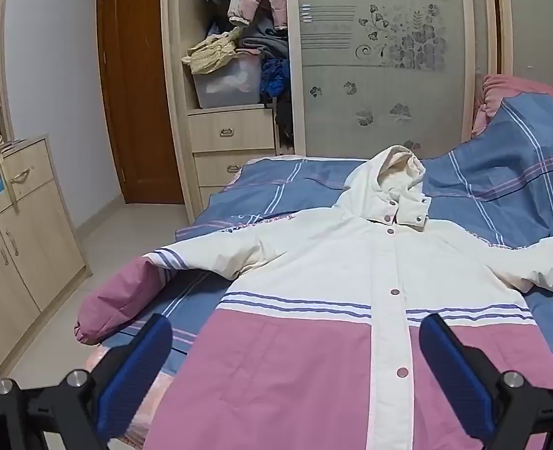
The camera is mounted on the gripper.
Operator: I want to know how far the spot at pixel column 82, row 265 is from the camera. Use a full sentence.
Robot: From where the picture was taken, the spot at pixel column 82, row 265 is about 1.289 metres away.
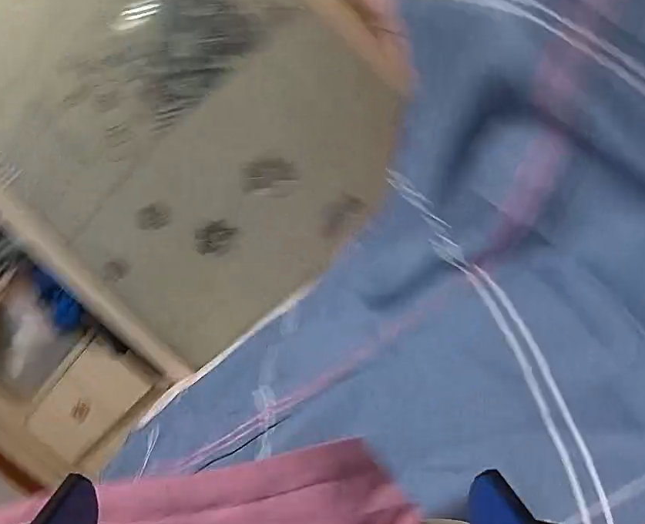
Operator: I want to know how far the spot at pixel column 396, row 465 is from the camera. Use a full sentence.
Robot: From where the picture was taken, the spot at pixel column 396, row 465 is about 0.316 metres away.
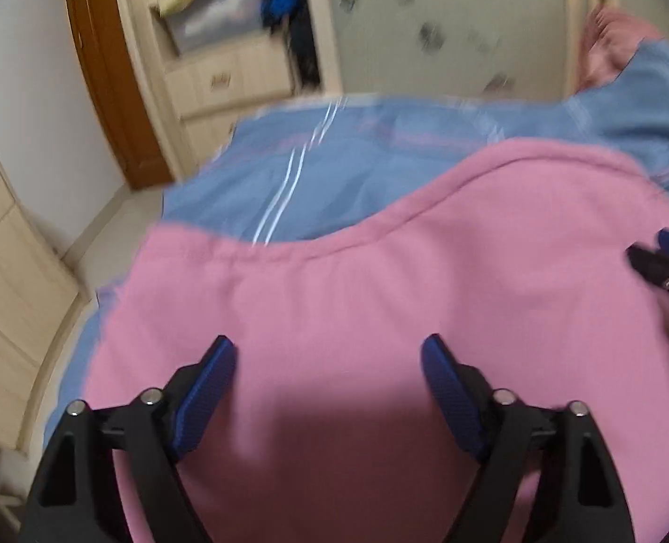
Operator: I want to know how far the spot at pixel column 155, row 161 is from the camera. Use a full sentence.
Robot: From where the picture was taken, the spot at pixel column 155, row 161 is about 1.341 metres away.
